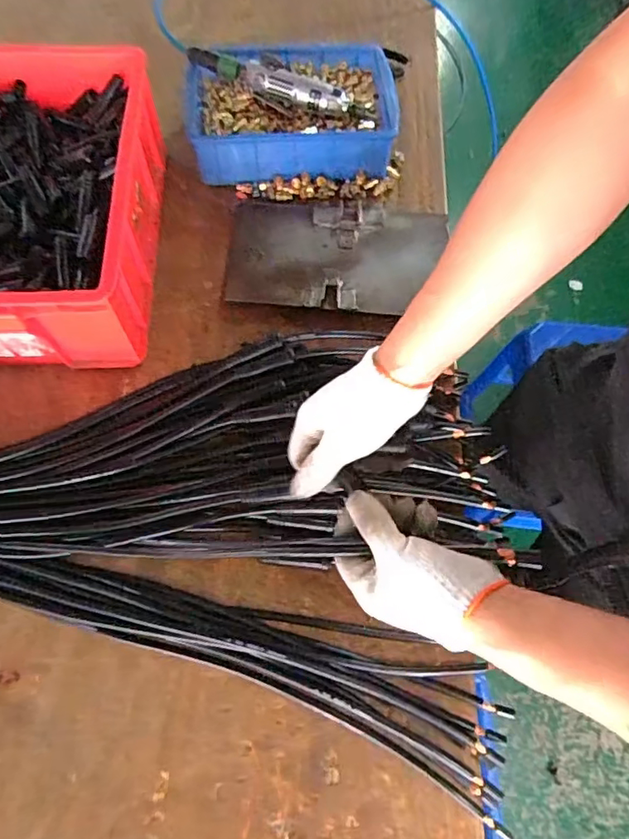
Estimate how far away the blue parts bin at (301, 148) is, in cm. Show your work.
Edge pixels: (184, 118), (400, 105)
True span: about 32.4 cm
Span in the image = sqrt((400 - 184)^2 + (118 - 105)^2) = 216 px
Focal length: about 530 px
Distance from the camera = focal length * true span / span in the image = 530 * 32.4 / 216 = 79.5 cm
